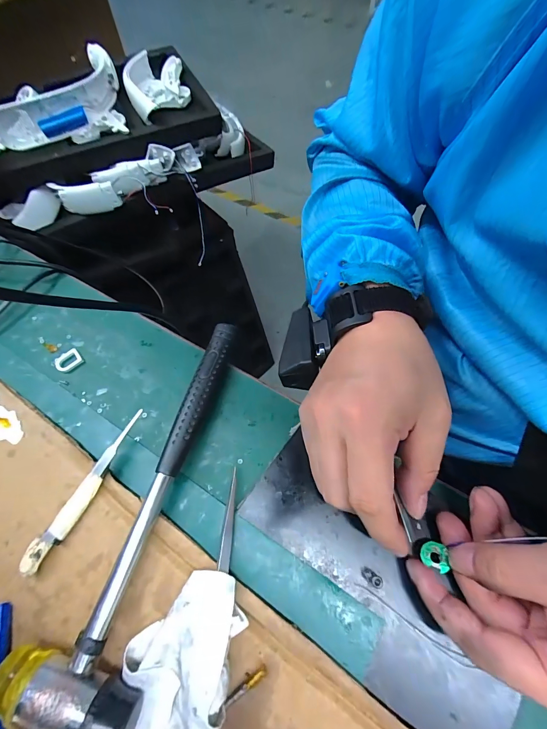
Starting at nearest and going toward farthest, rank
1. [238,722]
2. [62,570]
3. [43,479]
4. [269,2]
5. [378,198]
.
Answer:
[238,722], [62,570], [43,479], [378,198], [269,2]

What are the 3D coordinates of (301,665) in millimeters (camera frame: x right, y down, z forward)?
(16, 171, 183)

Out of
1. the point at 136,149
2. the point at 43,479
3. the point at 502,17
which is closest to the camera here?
the point at 502,17

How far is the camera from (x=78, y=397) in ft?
0.89

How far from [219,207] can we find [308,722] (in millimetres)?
1196

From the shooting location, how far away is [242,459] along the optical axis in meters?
0.25

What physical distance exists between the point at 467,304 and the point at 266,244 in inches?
40.54

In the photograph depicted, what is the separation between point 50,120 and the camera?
45.1 cm

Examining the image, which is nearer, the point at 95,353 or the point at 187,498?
the point at 187,498

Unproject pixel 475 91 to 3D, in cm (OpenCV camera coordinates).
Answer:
(10.5, -14.2, 16.8)

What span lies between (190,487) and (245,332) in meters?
0.69

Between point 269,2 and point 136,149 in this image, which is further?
point 269,2

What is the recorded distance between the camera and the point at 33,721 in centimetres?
15.8

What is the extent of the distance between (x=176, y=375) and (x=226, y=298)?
55.3 centimetres

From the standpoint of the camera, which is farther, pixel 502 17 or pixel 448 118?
pixel 448 118

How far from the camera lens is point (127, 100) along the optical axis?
508 millimetres

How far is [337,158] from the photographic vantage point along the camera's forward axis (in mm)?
287

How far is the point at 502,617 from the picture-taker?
0.586ft

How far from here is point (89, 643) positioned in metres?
0.17

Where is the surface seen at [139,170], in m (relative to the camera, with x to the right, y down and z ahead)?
(-0.200, -0.289, 0.481)

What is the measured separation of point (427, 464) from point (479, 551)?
5.2 cm

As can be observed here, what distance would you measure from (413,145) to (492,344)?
157 mm

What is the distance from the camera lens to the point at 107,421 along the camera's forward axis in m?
0.26
